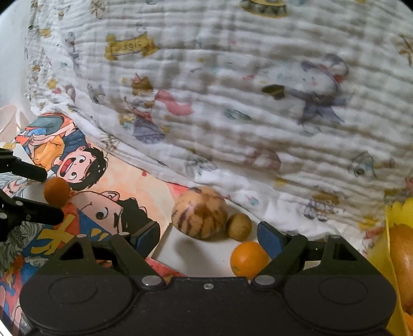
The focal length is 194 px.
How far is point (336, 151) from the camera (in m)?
0.143
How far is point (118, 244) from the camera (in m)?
0.076
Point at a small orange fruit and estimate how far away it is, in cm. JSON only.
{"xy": [248, 259], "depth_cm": 15.0}
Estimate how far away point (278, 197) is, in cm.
20.1
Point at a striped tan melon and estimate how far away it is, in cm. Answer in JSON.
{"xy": [199, 212], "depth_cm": 16.4}
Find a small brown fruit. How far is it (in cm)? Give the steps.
Position in the image: (239, 226)
Edge pixels: (235, 240), (244, 214)
Apparent size = sqrt((244 - 235)^2 + (240 - 214)^2) = 28 px
Physical size: about 2.8 cm
Distance from the camera = focal length * physical size / apparent size = 194 * 2.8 / 28 = 19.4 cm
